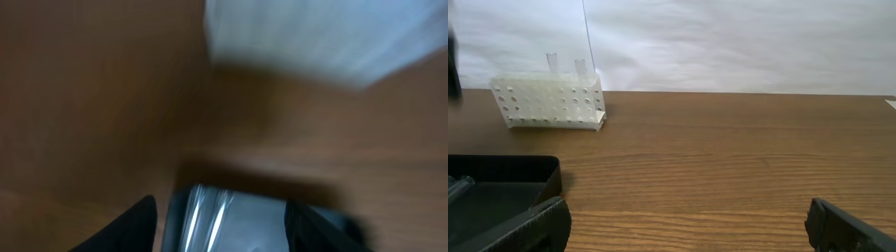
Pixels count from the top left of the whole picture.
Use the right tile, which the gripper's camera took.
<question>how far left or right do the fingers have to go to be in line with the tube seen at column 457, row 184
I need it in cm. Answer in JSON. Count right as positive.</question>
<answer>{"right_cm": -31.4}</answer>
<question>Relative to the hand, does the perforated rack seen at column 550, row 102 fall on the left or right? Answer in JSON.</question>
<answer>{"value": "left"}</answer>
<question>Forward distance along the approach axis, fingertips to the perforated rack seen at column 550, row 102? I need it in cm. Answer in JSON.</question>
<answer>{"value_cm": 31.6}</answer>
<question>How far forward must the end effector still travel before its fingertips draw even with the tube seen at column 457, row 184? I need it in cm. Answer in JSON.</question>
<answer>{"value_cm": 14.5}</answer>
